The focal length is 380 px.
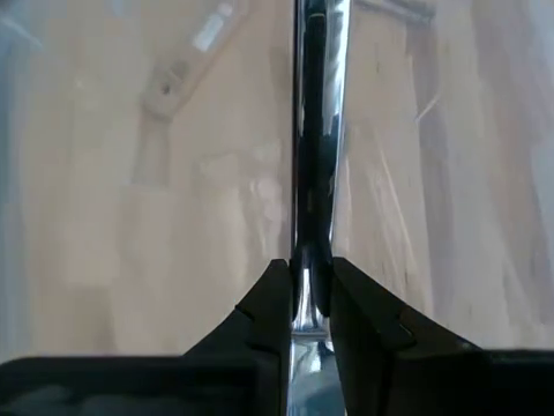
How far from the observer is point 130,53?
0.30 metres

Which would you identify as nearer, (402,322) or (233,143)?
(402,322)

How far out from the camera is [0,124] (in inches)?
12.11

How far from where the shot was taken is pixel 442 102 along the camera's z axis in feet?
0.86

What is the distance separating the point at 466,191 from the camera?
0.25 meters

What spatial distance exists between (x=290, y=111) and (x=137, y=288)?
170mm

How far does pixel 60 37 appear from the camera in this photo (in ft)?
1.04

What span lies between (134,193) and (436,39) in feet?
0.82

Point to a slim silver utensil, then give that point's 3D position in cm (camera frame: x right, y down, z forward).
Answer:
[311,139], at (0.8, -1.6, 8.7)

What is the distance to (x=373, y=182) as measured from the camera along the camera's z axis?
0.26m

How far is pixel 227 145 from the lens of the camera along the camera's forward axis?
0.28 meters

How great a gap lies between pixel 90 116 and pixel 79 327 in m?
0.16

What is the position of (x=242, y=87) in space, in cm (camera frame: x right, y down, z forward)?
(-2.6, -9.2, 28.4)

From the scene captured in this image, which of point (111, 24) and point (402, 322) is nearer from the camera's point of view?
point (402, 322)

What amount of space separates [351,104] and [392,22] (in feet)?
0.23

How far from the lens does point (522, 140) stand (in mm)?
250

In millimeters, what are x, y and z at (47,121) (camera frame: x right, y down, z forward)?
(-188, -71, 303)
